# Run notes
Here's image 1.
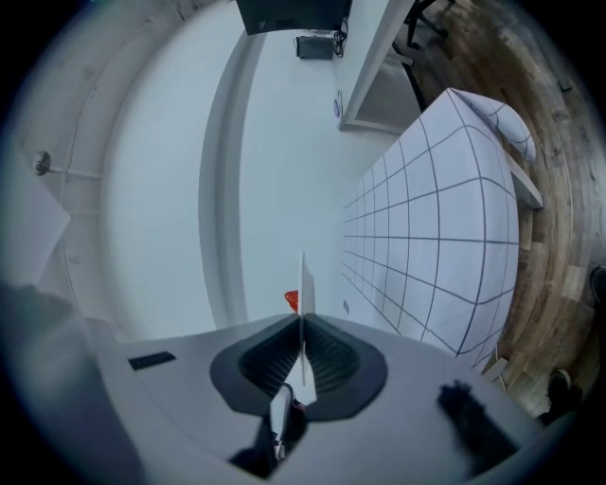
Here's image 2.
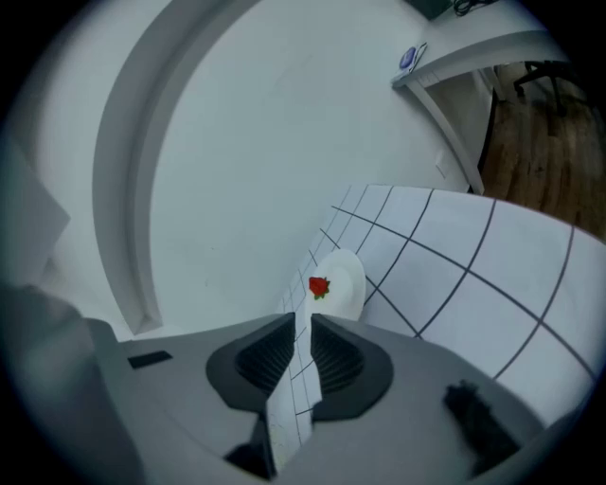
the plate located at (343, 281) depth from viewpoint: 224mm
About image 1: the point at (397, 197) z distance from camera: 245mm
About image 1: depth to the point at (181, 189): 582mm
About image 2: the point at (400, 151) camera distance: 363mm
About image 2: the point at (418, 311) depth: 104mm
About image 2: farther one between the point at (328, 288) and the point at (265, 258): the point at (265, 258)
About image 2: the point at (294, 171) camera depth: 366mm
